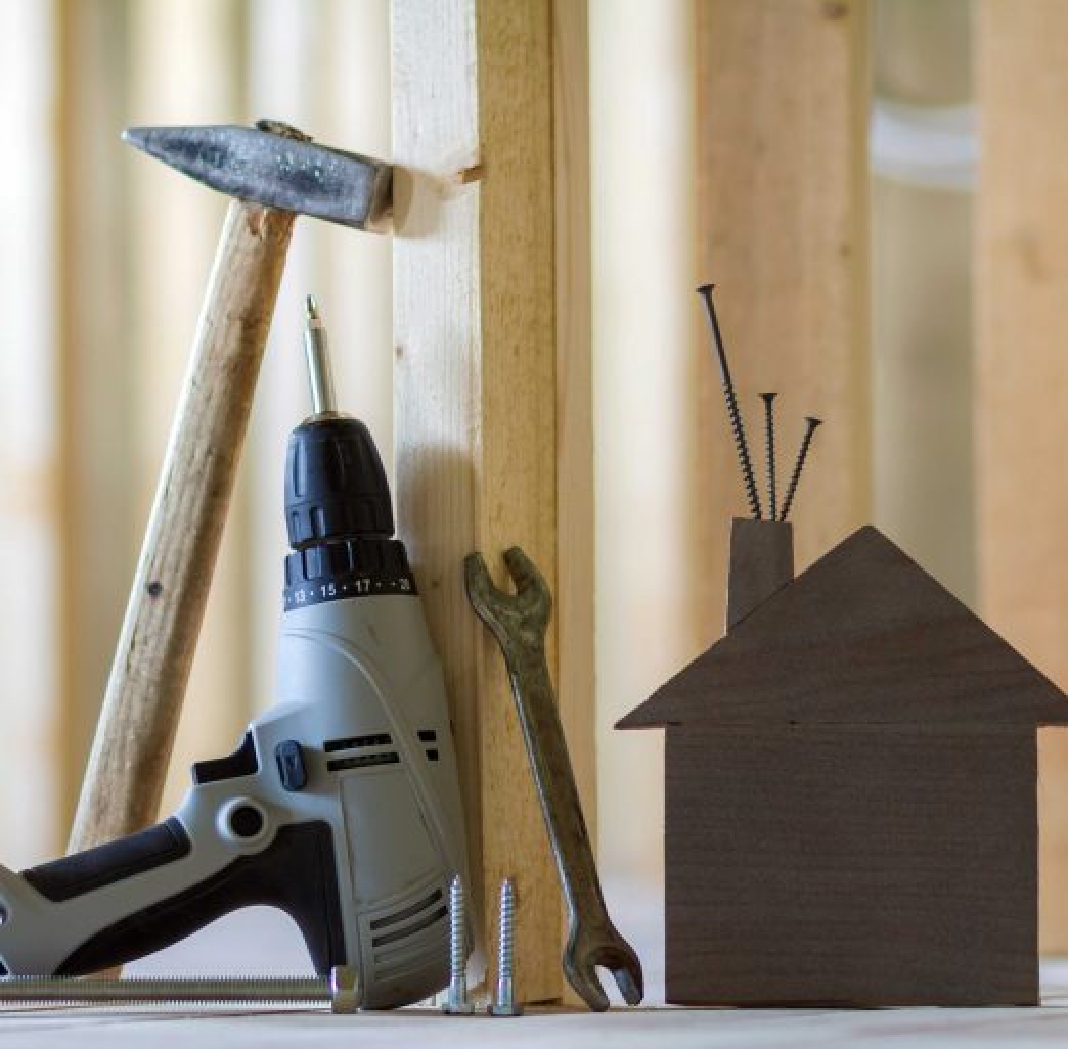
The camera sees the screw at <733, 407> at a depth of 102.3 centimeters.
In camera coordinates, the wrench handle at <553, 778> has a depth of 101.2 centimeters.
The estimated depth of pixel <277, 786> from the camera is 100.3 centimeters.
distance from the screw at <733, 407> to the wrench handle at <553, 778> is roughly 14.5 centimeters
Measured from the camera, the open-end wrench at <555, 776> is 101.3 centimeters away.
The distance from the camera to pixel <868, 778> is 96.6 centimeters.
